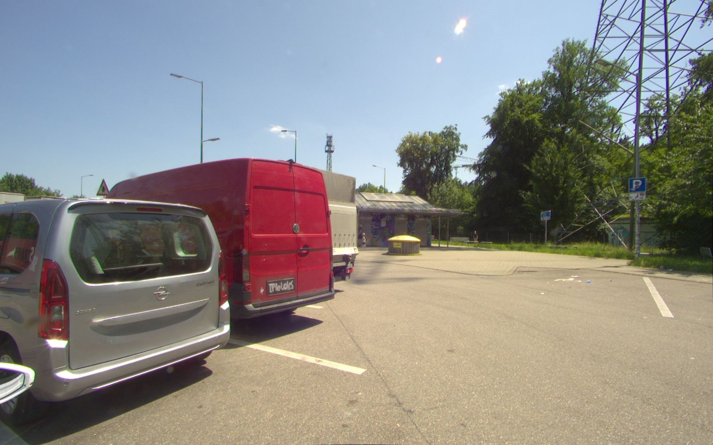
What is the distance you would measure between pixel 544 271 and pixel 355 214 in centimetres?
885

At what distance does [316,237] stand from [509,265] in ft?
42.3

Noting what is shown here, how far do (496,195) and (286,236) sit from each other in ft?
173

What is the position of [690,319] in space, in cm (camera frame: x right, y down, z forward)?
(574, 149, 627)

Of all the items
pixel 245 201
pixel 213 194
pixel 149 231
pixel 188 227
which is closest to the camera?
pixel 149 231

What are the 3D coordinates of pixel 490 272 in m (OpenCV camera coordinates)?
(5.07, 1.59, 13.91)

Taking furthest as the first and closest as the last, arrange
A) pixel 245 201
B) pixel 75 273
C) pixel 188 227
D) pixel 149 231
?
pixel 245 201 → pixel 188 227 → pixel 149 231 → pixel 75 273

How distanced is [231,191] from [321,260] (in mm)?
1760

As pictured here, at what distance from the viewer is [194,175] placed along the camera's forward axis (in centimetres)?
568

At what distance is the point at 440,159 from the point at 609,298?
208ft

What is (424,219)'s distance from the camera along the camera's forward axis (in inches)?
1196

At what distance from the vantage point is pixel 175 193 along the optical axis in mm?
5961

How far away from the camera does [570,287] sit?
390 inches

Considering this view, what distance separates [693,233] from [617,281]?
20.6 meters

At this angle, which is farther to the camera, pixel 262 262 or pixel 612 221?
pixel 612 221

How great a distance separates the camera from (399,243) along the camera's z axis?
68.5 ft

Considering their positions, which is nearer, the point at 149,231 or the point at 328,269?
the point at 149,231

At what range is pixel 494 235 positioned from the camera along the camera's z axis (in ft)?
181

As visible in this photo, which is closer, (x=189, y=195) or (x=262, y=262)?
(x=262, y=262)

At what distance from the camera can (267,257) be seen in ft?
16.7

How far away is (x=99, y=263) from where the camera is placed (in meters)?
2.98

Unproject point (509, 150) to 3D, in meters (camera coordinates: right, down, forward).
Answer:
(20.91, -10.47, 49.98)

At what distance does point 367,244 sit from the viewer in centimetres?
2914
